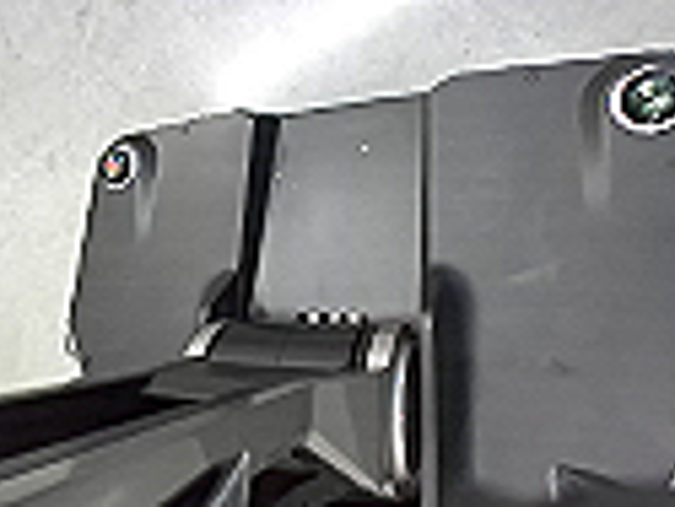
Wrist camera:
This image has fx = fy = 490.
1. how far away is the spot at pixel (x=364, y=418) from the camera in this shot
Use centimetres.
30.2 centimetres
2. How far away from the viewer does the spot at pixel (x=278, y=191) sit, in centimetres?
54.5 centimetres
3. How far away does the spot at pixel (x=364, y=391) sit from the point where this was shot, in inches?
12.0 inches
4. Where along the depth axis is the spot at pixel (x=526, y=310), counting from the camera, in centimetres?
38.7 centimetres
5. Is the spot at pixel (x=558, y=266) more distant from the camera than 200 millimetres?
yes
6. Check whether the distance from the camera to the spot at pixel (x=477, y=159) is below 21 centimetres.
no
